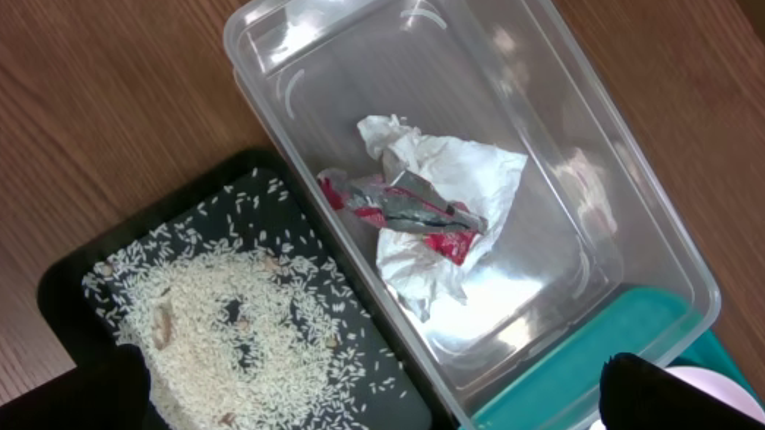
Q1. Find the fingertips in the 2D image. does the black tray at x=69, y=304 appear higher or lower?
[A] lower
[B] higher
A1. [B] higher

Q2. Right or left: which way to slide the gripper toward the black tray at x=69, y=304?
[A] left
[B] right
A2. [A] left

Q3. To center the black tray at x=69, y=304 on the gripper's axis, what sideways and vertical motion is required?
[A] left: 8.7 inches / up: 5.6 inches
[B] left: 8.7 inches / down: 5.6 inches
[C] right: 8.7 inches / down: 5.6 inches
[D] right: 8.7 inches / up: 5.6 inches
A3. [B] left: 8.7 inches / down: 5.6 inches

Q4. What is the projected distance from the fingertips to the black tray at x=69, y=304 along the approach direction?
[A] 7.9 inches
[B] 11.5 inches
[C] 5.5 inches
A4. [A] 7.9 inches

